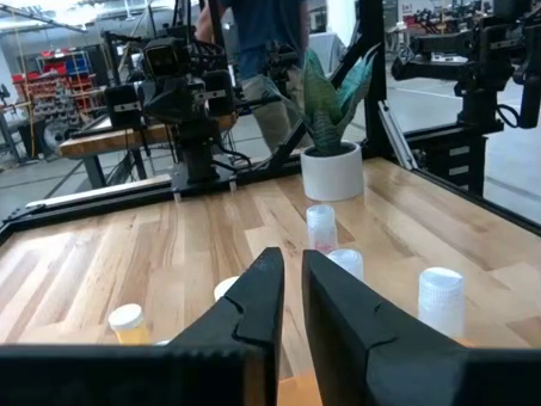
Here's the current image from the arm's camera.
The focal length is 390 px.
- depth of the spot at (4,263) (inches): 23.8
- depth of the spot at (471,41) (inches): 29.7
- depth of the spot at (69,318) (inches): 17.0
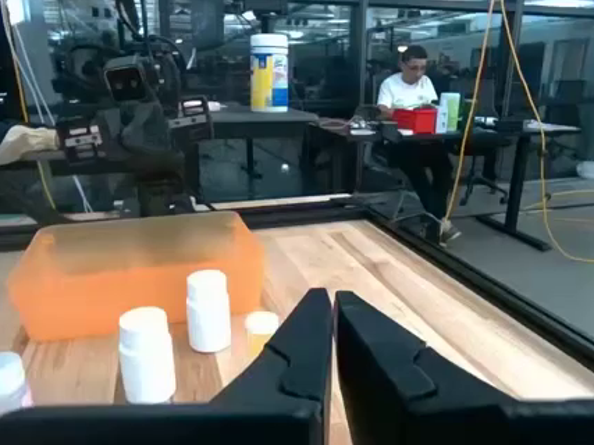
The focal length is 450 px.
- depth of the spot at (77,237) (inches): 23.0
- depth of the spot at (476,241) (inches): 117.0
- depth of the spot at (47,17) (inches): 129.3
